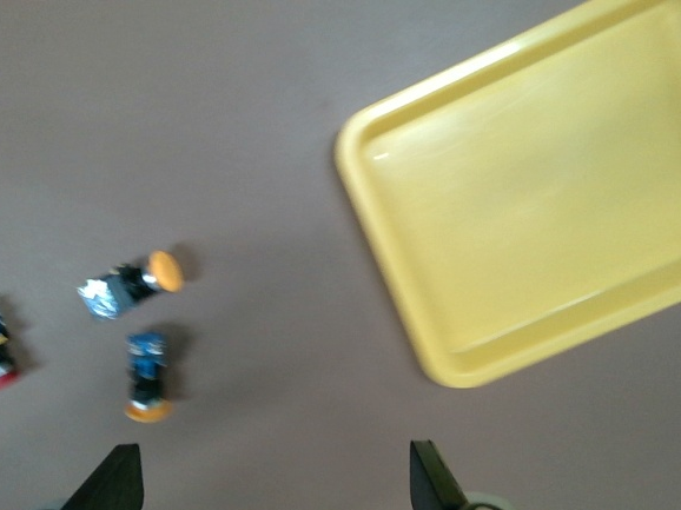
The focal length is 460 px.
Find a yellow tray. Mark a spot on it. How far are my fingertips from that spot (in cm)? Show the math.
Where the fingertips would meet: pixel (276, 450), depth ≈ 16.4 cm
Yellow tray: pixel (511, 181), depth ≈ 40.4 cm
Forward = object depth − fingertip depth = 40.4 − 16.4 = 24.0 cm
Right of the fingertips ≈ 19.4 cm
Down from the fingertips ≈ -15.1 cm
Total distance = √(forward² + right² + down²) = √(24.0² + 19.4² + (-15.1)²) = 34.4 cm
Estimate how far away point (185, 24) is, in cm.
37.9
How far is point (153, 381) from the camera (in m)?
0.413
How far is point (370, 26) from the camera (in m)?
0.378
